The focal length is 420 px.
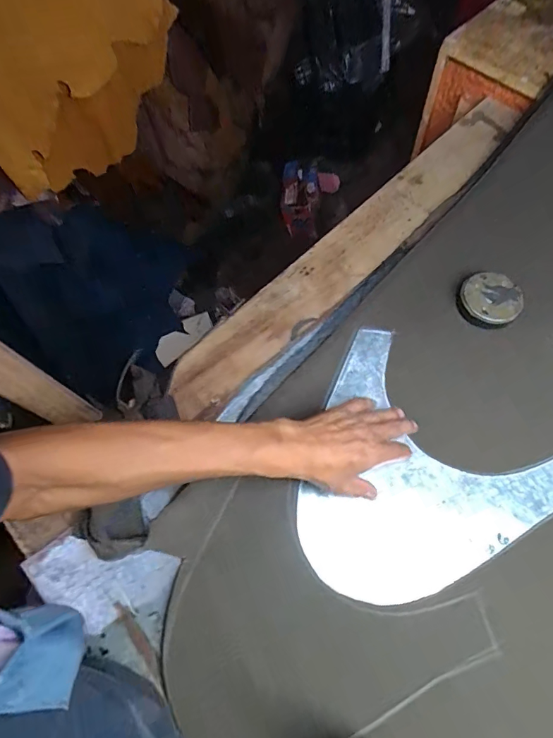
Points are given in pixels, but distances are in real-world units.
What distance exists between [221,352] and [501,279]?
380 millimetres

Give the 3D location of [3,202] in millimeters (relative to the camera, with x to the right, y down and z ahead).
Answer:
(-613, -372, 933)

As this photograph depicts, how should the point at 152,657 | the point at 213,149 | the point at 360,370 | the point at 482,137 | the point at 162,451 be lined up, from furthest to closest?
the point at 213,149 > the point at 482,137 > the point at 360,370 > the point at 152,657 > the point at 162,451

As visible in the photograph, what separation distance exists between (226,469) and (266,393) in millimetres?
171

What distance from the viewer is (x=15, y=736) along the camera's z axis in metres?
0.21

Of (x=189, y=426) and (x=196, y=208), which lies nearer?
(x=189, y=426)

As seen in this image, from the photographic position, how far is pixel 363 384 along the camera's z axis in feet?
1.72

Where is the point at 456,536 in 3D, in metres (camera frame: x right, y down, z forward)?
(0.194, 0.181, 0.451)

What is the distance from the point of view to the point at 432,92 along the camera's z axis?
0.78 meters

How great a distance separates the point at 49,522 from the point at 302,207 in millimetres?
1372

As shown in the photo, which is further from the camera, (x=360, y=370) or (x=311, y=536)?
(x=360, y=370)

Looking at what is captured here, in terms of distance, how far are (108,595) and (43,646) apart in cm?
22.2

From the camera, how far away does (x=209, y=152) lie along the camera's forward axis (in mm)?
1226

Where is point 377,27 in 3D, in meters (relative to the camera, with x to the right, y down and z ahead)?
(0.344, -1.161, 1.414)

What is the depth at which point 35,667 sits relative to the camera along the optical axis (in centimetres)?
23.5

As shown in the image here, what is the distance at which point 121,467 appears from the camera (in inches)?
13.01

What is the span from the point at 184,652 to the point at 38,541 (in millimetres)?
206

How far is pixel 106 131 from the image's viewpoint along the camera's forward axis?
3.171ft

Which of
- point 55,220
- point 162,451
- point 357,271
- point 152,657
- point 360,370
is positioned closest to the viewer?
point 162,451

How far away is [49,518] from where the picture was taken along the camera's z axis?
0.48m

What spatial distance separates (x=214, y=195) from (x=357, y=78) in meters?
0.73

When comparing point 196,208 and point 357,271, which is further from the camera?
point 196,208

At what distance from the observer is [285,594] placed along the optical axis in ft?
1.59
